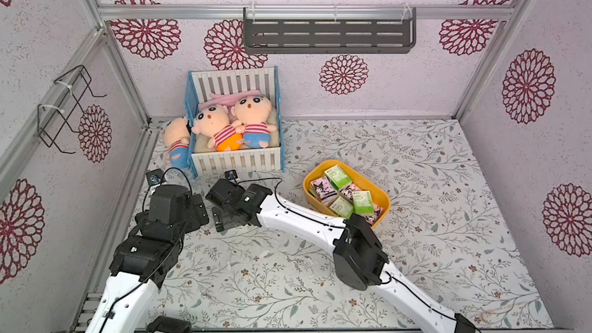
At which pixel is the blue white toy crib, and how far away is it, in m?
(202, 82), 1.113 m
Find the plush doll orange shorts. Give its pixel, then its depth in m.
(225, 134), 1.047 m
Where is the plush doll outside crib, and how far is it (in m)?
(176, 135), 1.083 m
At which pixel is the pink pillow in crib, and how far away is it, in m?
(228, 100), 1.153 m
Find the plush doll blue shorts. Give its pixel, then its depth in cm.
(252, 114), 105.0 cm
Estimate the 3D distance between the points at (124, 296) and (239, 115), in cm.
67.5
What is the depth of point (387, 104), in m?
1.260
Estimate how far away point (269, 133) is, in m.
1.072
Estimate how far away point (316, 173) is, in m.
1.018
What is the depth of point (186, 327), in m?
0.675
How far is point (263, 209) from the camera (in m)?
0.679
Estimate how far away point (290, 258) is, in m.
0.900
